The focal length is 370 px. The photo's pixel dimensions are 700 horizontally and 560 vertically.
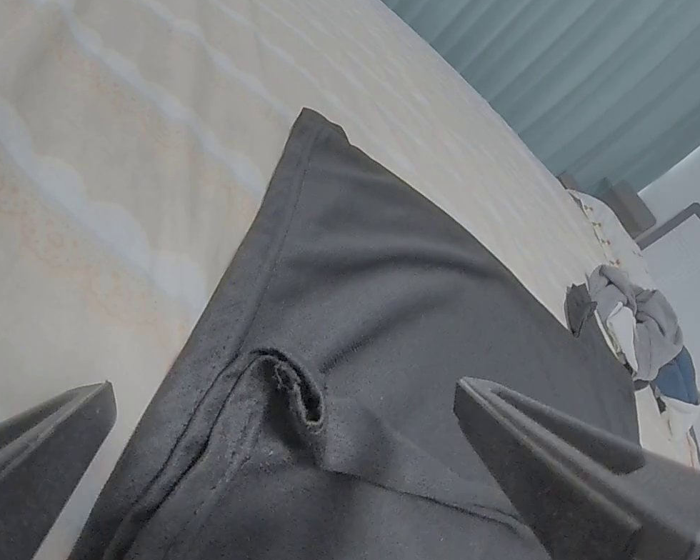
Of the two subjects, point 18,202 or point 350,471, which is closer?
point 18,202

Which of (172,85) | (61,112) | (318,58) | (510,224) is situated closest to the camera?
(61,112)

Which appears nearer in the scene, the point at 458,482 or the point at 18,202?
the point at 18,202

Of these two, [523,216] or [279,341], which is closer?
[279,341]

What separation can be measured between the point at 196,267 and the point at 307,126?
0.441 ft

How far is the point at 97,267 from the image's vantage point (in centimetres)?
10.4

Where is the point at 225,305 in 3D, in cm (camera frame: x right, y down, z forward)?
(-4.4, 1.0, 12.8)

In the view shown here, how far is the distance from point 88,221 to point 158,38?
0.467 feet

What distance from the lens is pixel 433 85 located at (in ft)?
2.085

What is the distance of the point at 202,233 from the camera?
0.140 meters

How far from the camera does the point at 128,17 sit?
0.161 m

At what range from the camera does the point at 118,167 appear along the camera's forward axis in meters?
0.123

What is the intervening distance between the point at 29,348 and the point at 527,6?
175.0cm

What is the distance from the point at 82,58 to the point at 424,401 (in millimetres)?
236

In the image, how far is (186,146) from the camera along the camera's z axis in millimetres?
153

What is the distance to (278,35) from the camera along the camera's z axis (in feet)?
0.942

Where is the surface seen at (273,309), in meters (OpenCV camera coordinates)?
(-0.029, 0.012, 0.143)

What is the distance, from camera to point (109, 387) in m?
0.085

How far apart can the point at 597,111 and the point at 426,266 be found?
70.11 inches

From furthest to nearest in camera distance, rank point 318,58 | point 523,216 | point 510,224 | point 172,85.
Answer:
point 523,216 → point 510,224 → point 318,58 → point 172,85

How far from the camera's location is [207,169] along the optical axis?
157 mm

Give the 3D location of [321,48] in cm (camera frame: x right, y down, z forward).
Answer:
(-2.3, -24.0, 34.0)

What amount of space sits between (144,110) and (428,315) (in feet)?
0.609
